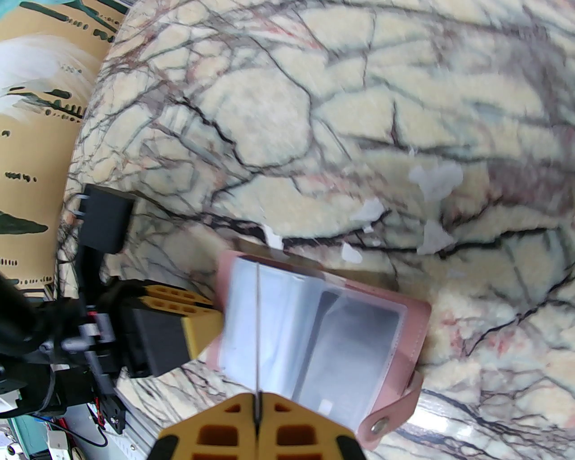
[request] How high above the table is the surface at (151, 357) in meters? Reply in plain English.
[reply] It's 0.066 meters up.
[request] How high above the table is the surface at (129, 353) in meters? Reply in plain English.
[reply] It's 0.075 meters up.
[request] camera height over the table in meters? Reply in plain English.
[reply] It's 0.189 meters up.
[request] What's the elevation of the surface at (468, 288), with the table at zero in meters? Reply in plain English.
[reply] Its height is 0.000 meters.
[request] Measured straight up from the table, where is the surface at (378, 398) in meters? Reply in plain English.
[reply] Its height is 0.022 meters.
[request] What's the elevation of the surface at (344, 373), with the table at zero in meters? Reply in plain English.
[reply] It's 0.018 meters up.
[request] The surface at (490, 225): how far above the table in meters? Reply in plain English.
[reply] Its height is 0.000 meters.
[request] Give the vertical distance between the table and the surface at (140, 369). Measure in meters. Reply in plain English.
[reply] Its height is 0.067 meters.
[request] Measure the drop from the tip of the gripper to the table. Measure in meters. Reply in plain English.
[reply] The drop is 0.110 meters.
